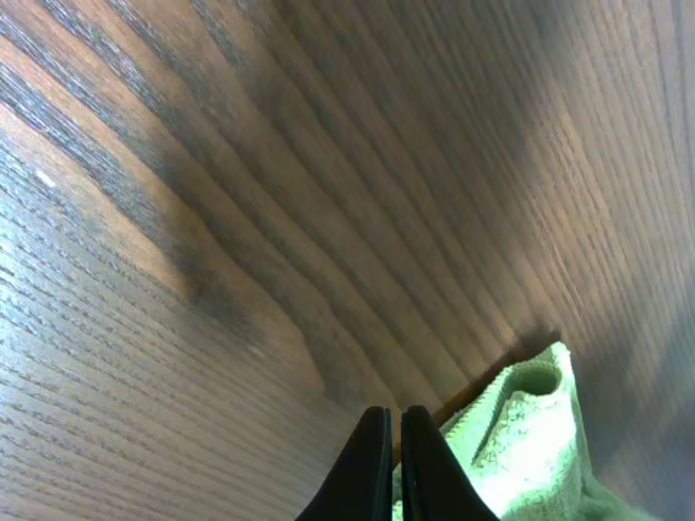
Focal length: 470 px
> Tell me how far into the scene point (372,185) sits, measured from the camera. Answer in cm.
Approx. 14.8cm.
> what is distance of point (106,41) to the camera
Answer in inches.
Approx. 4.2in.
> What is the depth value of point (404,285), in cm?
Approx. 16.7cm.
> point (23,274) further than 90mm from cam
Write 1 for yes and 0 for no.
1
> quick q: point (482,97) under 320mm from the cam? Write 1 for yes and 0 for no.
1
